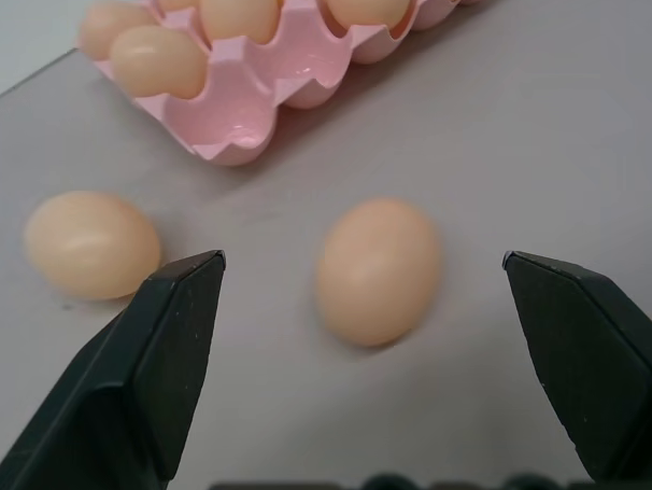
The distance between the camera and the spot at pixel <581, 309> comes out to 7.4 centimeters.
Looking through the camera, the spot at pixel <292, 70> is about 20.8 centimeters away.
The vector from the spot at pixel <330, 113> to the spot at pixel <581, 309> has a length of 16.3 centimeters.
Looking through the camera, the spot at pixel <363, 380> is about 13.3 centimeters away.
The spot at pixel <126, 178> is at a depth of 20.3 centimeters.
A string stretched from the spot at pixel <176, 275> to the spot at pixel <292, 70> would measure 15.9 centimeters.
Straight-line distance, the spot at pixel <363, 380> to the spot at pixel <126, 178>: 14.8 centimeters.
